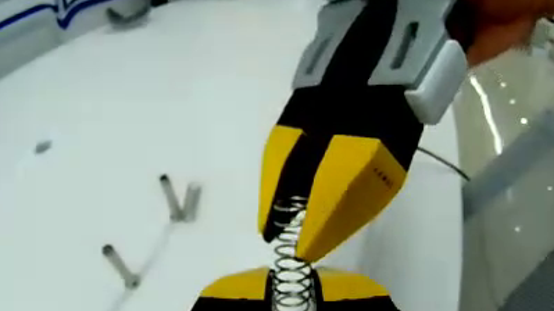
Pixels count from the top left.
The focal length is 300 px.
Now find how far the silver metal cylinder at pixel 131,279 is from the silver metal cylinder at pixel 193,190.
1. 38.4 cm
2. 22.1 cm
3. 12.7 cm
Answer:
3
